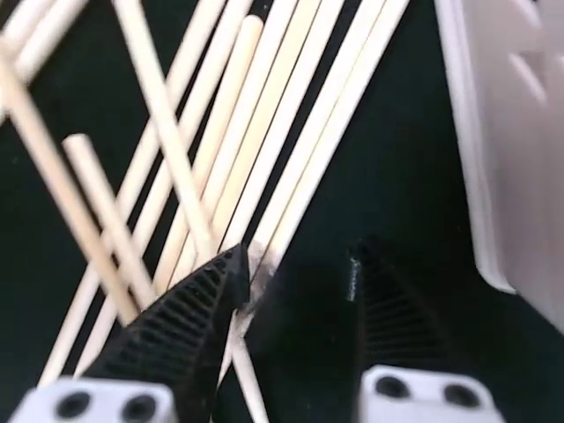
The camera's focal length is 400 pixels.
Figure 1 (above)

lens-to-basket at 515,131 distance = 0.104 meters
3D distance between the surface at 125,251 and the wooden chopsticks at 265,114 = 0.063 meters
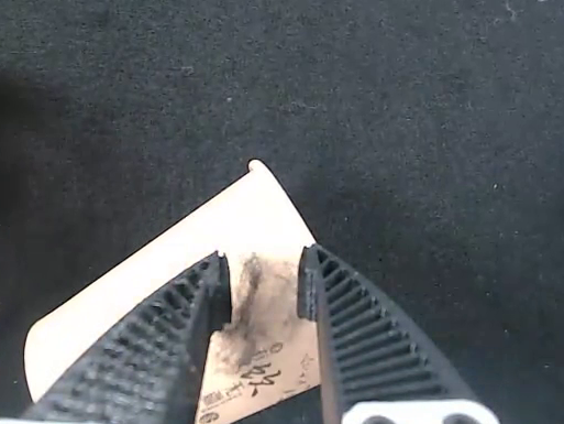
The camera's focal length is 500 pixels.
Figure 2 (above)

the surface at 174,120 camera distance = 0.222 meters
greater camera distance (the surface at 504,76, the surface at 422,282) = the surface at 504,76
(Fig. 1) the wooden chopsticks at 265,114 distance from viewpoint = 0.118 meters
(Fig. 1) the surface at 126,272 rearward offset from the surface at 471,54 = 0.021 meters
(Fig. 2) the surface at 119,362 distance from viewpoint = 0.094 meters
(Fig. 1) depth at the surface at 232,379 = 0.150 meters
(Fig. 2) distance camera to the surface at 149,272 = 0.159 meters
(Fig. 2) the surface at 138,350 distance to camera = 0.097 meters
